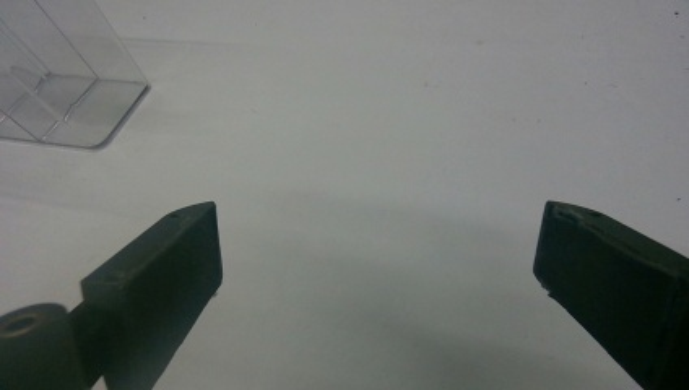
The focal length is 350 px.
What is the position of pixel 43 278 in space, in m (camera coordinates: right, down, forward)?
(-0.136, 0.038, 0.159)

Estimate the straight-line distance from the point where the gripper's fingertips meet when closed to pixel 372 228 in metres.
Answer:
0.046

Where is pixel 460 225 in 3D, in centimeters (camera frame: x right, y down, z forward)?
(5.1, 1.3, 15.4)

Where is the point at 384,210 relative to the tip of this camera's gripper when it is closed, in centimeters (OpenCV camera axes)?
(1.0, 0.1, 4.9)

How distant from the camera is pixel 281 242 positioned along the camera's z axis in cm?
15.7

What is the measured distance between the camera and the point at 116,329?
0.058 meters

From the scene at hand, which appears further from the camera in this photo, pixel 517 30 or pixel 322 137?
pixel 517 30

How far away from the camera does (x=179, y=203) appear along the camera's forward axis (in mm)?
175

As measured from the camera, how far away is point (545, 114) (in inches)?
7.26

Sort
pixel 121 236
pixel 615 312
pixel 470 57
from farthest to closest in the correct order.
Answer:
1. pixel 470 57
2. pixel 121 236
3. pixel 615 312

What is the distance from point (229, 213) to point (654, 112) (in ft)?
0.718

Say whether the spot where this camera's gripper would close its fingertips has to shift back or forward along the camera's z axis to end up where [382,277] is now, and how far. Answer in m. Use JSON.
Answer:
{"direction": "forward", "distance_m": 0.032}

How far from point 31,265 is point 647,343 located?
0.223 meters

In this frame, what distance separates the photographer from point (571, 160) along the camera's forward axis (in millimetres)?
167

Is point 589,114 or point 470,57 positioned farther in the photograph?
point 470,57

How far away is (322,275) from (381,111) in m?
0.099

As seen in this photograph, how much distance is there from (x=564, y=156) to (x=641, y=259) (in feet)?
0.395

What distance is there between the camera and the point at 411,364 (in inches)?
4.95

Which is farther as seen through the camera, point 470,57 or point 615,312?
point 470,57

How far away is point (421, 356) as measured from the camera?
0.127m

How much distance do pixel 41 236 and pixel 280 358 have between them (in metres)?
0.137

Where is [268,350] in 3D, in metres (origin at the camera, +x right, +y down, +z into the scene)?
(-0.028, 0.059, 0.133)

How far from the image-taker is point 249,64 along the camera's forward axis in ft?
0.760

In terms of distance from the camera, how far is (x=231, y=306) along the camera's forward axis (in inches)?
5.66

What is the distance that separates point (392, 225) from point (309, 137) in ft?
0.224

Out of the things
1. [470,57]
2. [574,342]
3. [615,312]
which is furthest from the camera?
[470,57]

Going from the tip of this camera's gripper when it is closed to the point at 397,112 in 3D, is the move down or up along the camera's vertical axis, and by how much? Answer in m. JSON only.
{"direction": "up", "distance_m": 0.051}
